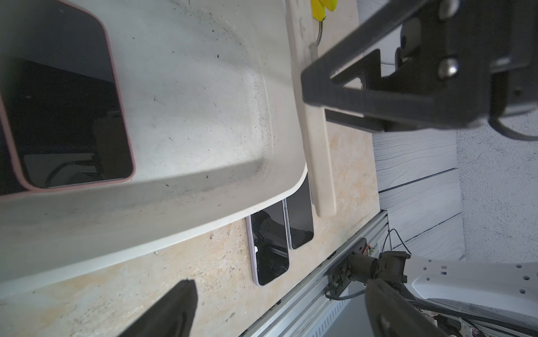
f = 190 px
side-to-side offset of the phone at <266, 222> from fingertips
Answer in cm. left: 1.2
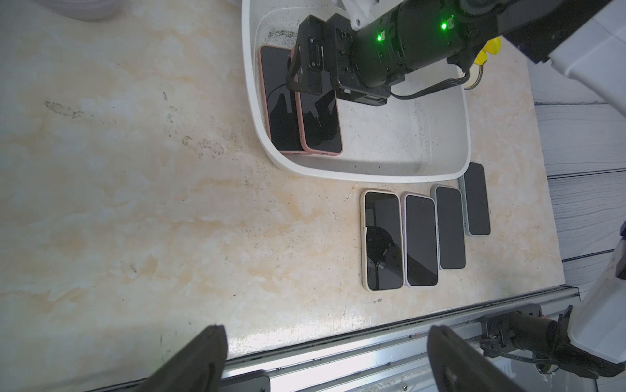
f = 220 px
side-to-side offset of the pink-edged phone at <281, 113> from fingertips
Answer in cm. left: 5.1
